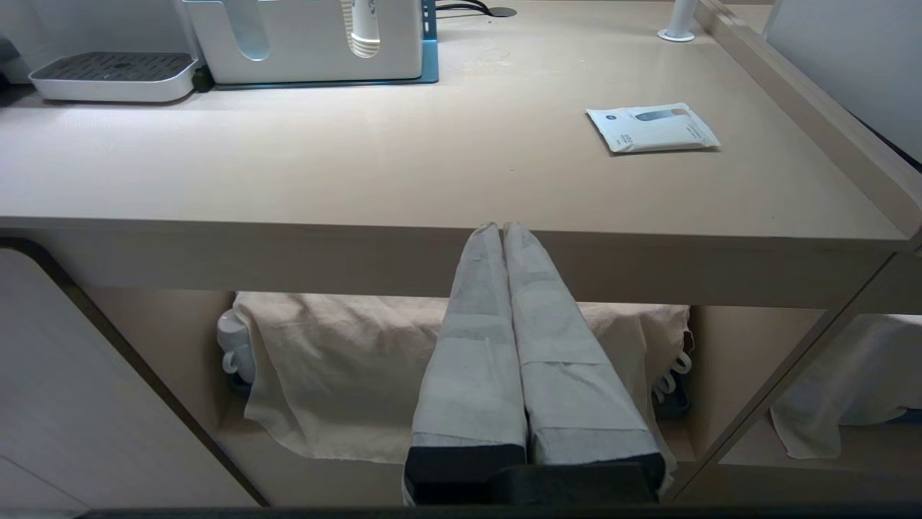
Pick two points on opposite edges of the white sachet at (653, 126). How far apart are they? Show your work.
Real size: about 12.2 cm
Opposite edges: (599, 130), (707, 124)
Apparent size = sqrt((707 - 599)^2 + (130 - 124)^2) = 108 px
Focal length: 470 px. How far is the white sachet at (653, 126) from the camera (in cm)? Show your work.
Depth = focal length * real size / apparent size = 470 * 12.2 / 108 = 53.1 cm
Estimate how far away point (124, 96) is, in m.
0.582
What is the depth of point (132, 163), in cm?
49.4
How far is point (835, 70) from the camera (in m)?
0.557
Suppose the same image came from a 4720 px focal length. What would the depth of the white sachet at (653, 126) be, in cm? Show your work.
Depth = focal length * real size / apparent size = 4720 * 12.2 / 108 = 533.2 cm
